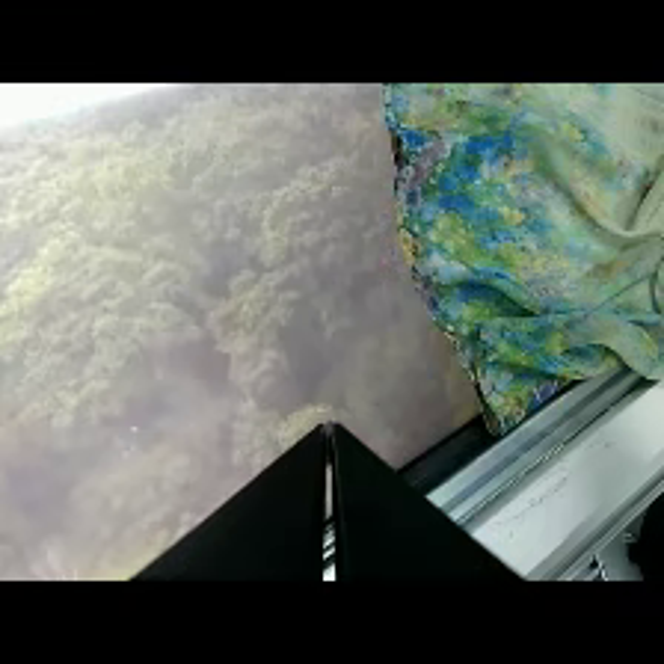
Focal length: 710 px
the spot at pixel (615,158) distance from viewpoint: 26 in.
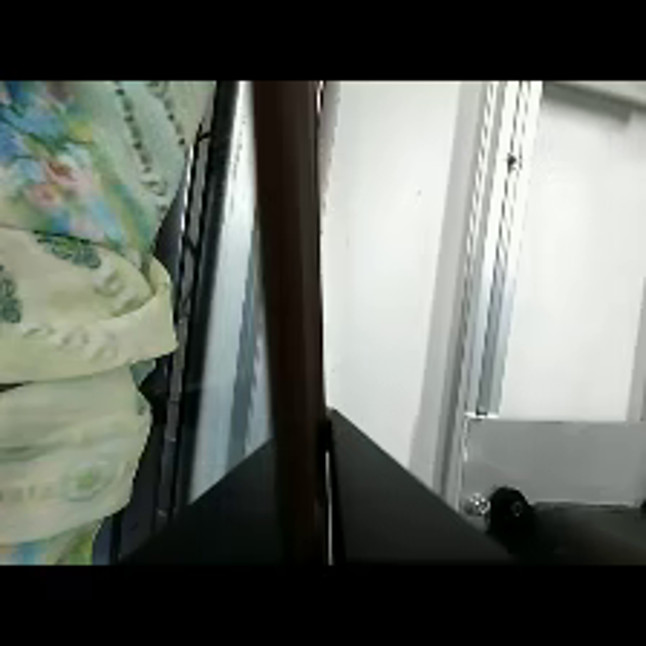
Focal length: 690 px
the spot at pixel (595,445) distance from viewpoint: 14 in.
